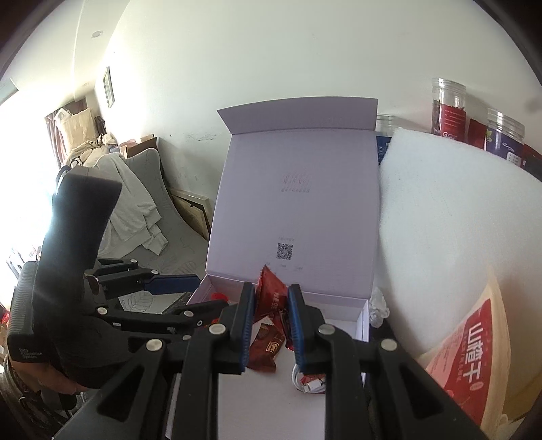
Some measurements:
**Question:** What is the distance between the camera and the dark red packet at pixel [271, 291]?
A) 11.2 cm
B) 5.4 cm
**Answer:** A) 11.2 cm

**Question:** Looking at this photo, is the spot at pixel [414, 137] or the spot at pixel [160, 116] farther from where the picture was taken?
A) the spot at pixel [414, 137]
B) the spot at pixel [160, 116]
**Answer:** B) the spot at pixel [160, 116]

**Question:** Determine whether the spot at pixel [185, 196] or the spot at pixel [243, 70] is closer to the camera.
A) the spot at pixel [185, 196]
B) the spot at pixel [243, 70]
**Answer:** B) the spot at pixel [243, 70]

